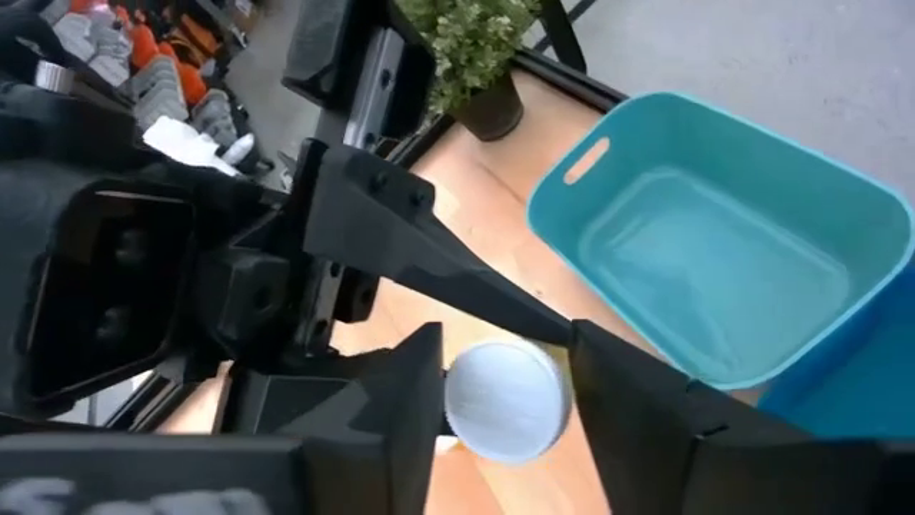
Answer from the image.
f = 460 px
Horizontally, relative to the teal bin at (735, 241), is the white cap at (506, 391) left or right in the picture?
left
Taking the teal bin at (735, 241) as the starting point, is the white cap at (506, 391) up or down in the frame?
down
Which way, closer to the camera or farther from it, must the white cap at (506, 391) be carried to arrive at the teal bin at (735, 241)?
farther
